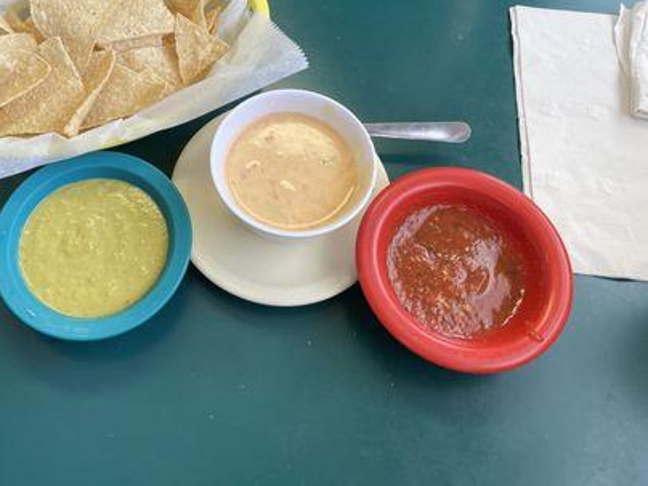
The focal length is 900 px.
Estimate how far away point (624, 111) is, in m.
0.65
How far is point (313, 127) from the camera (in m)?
0.59
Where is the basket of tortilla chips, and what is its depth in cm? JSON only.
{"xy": [84, 60], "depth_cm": 62.1}
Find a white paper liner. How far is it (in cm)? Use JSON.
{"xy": [8, 157], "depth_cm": 56.0}
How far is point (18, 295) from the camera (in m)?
0.52
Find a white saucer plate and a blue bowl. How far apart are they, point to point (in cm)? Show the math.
White saucer plate: at (259, 252), depth ≈ 56.3 cm
Blue bowl: at (45, 188), depth ≈ 56.4 cm
Gap in the image plane ≈ 13.9 cm
Depth gap = 56.4 − 56.3 = 0.1 cm
Distance = √(gap in the image plane² + depth gap²) = √(13.9² + 0.1²) = 13.9 cm
